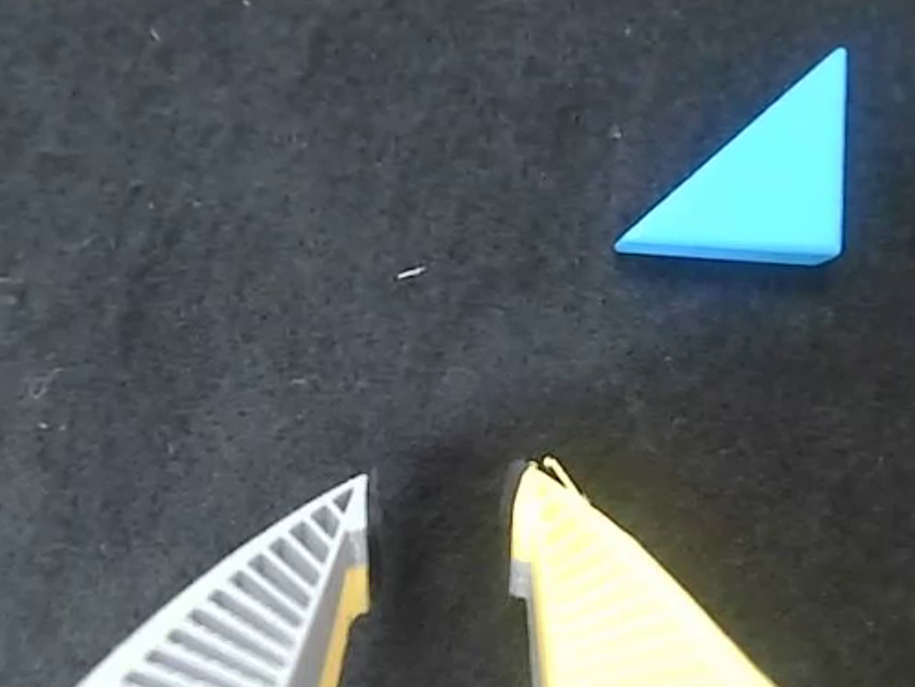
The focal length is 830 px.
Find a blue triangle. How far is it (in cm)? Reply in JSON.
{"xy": [756, 173], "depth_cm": 12.9}
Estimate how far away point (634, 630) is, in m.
0.093
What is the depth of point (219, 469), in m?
0.134
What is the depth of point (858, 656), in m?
0.138
